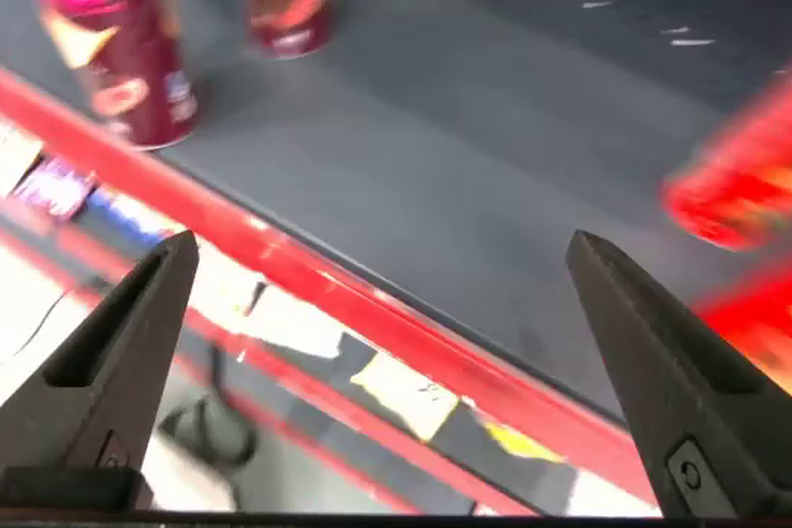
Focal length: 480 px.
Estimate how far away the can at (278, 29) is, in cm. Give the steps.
Real span ≈ 6.4 cm
Endpoints: (250, 29), (329, 29)
Span in the image = 329 - 250 = 79 px
Distance = focal length × real span / span in the image = 480 × 6.4 / 79 = 38.9 cm
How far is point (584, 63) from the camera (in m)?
0.414
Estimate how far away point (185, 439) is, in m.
1.124
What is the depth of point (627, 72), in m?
0.413
